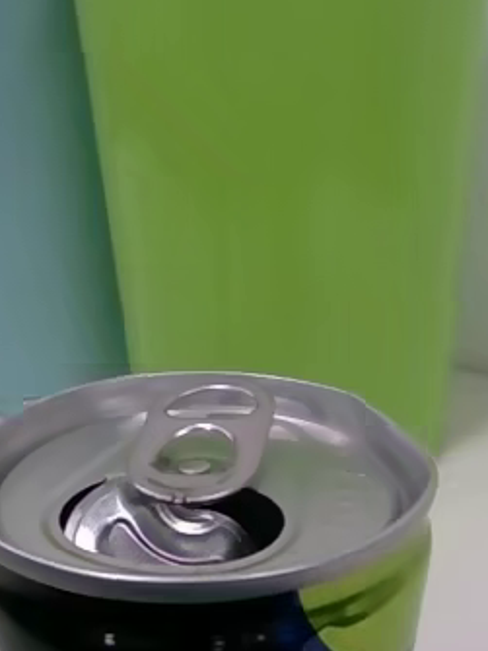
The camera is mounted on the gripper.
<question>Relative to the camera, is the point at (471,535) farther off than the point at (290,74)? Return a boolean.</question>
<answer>true</answer>
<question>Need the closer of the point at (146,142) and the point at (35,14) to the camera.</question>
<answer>the point at (146,142)</answer>
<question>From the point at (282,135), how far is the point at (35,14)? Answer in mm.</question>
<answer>143mm</answer>
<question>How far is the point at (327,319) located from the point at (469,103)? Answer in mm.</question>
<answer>93mm</answer>
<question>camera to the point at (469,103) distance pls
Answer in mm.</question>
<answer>294mm</answer>
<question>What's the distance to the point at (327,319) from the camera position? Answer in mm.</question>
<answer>292mm</answer>
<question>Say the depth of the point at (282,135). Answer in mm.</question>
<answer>265mm</answer>
